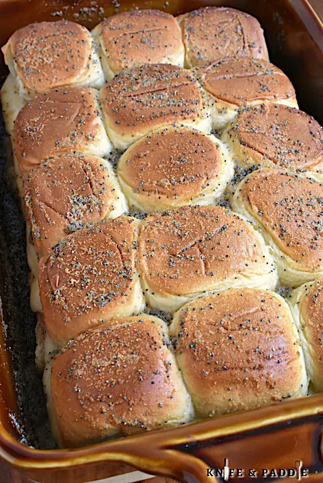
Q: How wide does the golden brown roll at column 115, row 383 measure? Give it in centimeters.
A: 6.0 cm
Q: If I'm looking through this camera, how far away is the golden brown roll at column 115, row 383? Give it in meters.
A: 0.321 m
